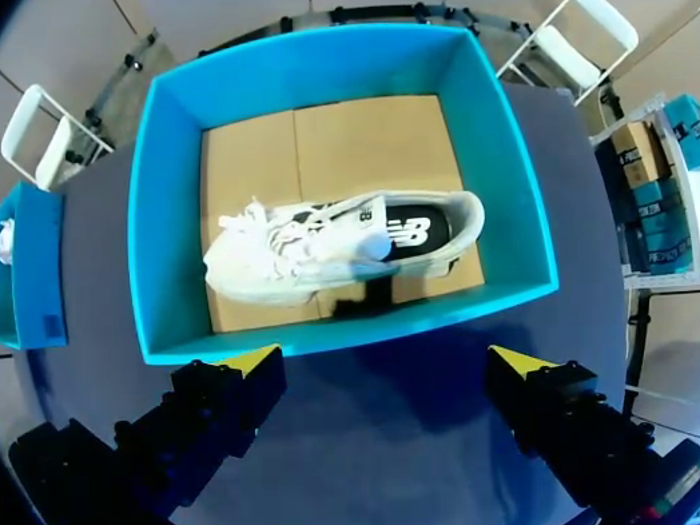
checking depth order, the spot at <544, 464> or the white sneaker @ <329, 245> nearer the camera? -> The white sneaker @ <329, 245>.
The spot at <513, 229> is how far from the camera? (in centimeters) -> 24.7 centimeters.
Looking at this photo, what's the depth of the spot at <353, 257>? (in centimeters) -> 22.5 centimeters.
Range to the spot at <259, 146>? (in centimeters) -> 34.3 centimeters.
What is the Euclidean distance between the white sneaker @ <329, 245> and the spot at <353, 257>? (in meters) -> 0.024 meters.
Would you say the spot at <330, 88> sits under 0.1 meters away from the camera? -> No.
